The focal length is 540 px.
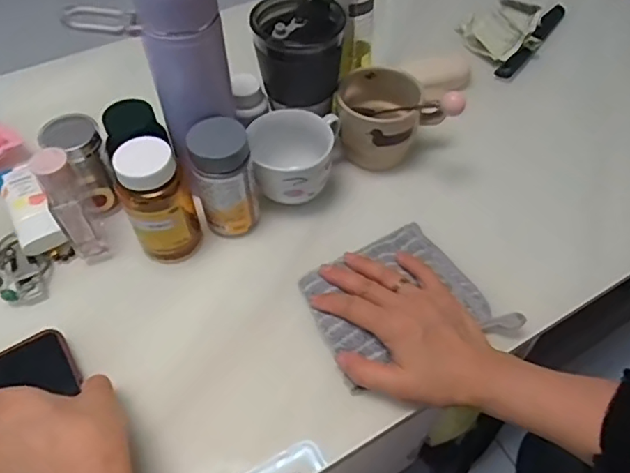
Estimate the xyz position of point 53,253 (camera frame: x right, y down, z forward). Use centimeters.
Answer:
(-24.0, 1.6, 49.9)

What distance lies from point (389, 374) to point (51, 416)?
9.07 inches

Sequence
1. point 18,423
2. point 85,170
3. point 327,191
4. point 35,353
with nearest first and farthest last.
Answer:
point 18,423 → point 35,353 → point 85,170 → point 327,191

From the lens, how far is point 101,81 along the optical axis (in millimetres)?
738

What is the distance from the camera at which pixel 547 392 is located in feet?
1.20

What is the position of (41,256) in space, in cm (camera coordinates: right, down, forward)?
(-24.9, 1.8, 49.7)

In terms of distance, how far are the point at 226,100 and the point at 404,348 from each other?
0.27 m

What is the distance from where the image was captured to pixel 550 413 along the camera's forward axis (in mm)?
357

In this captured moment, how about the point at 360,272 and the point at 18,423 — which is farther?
the point at 360,272

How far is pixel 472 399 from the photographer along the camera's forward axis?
1.277ft

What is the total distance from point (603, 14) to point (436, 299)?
694 mm

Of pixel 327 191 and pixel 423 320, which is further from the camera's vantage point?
pixel 327 191

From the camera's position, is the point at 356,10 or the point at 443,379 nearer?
the point at 443,379

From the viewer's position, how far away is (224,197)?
474 millimetres

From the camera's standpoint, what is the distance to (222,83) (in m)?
0.47

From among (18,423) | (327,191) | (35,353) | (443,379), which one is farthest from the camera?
(327,191)

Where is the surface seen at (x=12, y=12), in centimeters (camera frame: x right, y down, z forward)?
(-104.3, -77.3, 188.4)

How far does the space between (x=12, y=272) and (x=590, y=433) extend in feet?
1.58

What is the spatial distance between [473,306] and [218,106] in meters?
0.28

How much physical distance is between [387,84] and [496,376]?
0.31 m

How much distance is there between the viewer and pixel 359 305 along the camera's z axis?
1.409 feet

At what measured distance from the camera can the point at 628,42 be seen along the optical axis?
88.8 cm

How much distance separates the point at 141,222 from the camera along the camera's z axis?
0.46 m
